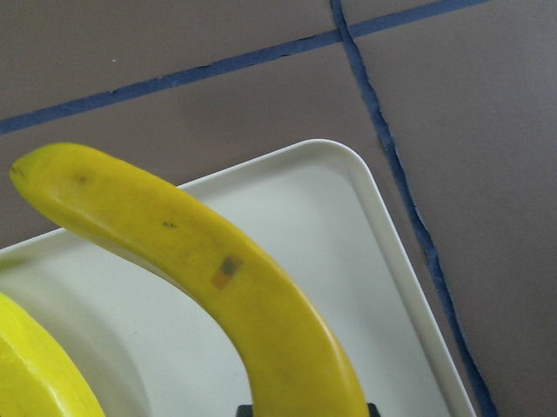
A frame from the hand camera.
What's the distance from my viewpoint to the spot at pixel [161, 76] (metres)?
0.276 metres

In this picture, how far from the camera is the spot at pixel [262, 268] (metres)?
0.131 metres

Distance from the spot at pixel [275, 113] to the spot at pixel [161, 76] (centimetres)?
8.2 centimetres

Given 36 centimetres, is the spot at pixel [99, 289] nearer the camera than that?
yep

